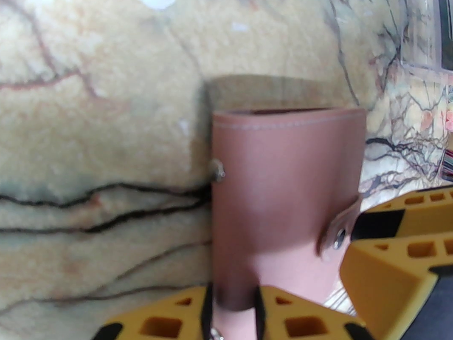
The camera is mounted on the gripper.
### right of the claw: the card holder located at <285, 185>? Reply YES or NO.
YES

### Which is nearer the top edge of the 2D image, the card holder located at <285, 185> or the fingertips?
the card holder located at <285, 185>

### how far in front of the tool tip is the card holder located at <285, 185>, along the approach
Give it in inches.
0.3 inches

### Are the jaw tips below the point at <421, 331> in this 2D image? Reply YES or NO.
NO

